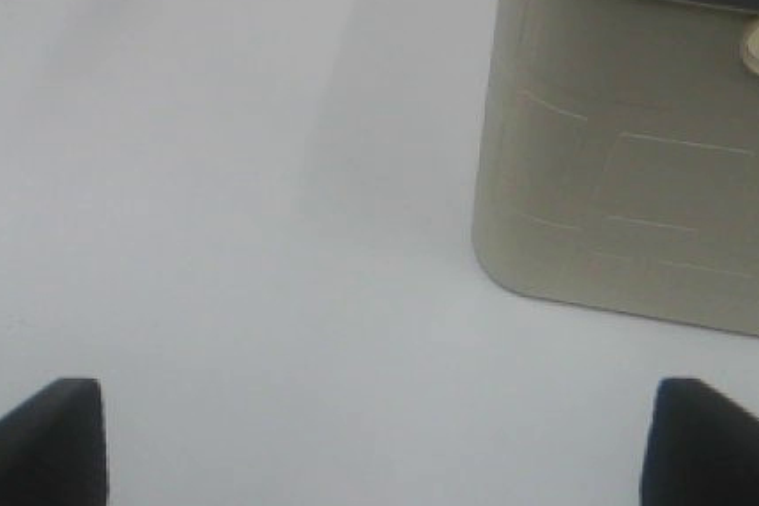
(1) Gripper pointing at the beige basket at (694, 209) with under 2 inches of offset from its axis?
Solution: Nope.
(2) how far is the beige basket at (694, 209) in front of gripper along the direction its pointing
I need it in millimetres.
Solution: ~226 millimetres.
